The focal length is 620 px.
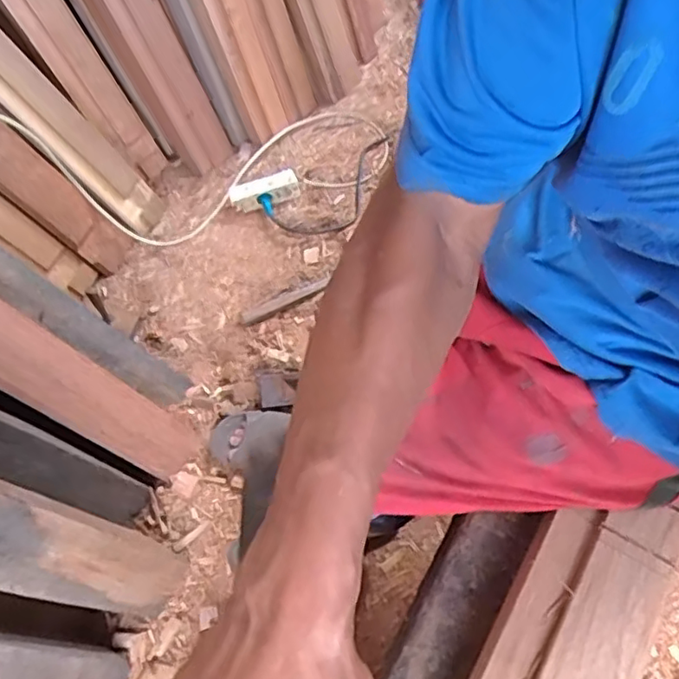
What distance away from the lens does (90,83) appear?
1187 mm

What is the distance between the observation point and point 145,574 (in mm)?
1017

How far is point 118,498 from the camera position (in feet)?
3.506

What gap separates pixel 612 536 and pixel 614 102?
0.379 metres

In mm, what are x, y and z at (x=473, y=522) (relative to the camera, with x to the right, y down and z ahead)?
(122, 167, 564)

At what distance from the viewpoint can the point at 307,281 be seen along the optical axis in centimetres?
134.7

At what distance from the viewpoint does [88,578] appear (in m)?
0.906

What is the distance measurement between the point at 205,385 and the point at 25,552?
19.33 inches

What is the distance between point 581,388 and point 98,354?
83.4cm

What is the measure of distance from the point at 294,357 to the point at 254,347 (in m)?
0.084

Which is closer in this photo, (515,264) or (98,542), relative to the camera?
(515,264)

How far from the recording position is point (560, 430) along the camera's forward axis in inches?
18.61

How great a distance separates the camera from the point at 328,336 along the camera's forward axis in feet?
1.021

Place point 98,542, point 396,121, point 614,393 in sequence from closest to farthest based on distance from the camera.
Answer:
point 614,393 → point 98,542 → point 396,121

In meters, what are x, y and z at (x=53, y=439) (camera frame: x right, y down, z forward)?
(-0.434, 0.152, 0.946)

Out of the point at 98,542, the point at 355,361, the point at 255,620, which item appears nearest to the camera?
the point at 255,620

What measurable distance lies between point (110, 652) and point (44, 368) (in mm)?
475

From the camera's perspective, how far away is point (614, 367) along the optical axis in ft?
1.450

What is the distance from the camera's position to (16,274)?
0.927 metres

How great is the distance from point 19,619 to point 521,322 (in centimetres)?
85.7

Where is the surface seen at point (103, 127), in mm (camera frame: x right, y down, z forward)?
(-486, -437, 1272)

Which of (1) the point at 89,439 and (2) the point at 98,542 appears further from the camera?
(1) the point at 89,439

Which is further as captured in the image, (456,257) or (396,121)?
(396,121)
